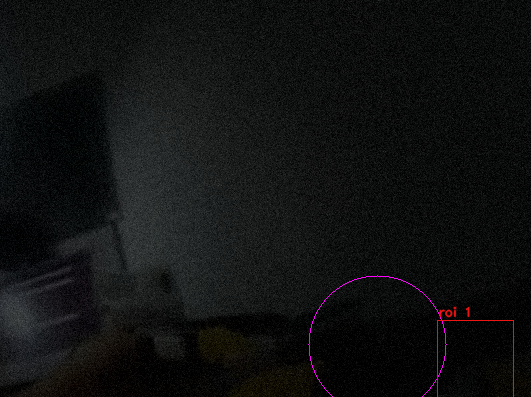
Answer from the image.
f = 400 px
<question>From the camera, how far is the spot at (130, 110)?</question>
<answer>210.9 cm.</answer>
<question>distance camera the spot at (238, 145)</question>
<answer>118.5 cm.</answer>
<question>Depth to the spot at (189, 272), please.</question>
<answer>168.2 cm.</answer>
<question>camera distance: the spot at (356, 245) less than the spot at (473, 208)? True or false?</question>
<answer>False.</answer>
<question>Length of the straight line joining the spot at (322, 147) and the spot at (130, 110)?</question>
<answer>155.9 cm.</answer>
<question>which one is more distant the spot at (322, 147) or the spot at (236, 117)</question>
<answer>The spot at (236, 117).</answer>
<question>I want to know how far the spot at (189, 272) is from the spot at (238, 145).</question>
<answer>72.4 cm.</answer>
